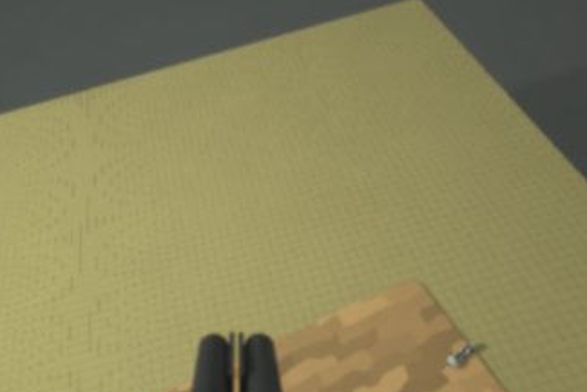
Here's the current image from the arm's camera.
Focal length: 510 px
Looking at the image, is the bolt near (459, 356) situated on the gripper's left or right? Right.
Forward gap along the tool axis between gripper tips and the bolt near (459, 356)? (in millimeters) 217 millimeters.
